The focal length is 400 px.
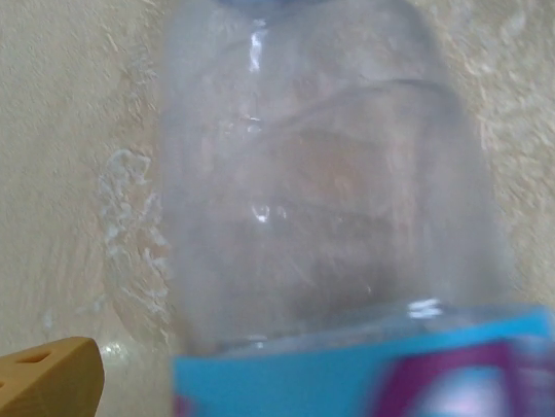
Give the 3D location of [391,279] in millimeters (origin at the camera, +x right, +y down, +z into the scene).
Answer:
(28, 18, 100)

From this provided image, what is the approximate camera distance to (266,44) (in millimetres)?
110

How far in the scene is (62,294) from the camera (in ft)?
0.411

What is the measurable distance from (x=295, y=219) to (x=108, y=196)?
0.192ft

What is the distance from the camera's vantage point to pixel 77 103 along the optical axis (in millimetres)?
125

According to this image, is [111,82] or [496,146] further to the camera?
[111,82]

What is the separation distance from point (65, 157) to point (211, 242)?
0.185 feet

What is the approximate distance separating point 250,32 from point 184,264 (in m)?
0.068

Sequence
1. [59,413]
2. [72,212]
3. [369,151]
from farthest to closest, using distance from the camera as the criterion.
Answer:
[72,212] > [369,151] > [59,413]

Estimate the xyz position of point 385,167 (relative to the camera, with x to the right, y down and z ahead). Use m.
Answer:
(0.027, -0.010, 0.101)

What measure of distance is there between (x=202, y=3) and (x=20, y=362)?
10.1cm

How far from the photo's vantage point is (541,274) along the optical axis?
3.62 inches

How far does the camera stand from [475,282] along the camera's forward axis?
0.095m

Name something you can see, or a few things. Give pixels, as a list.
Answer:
- clear blue-labelled bottle (315,196)

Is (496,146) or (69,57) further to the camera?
(69,57)

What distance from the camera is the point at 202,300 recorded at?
11.3cm

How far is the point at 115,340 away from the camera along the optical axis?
12.0 cm

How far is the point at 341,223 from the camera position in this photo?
10.4 centimetres
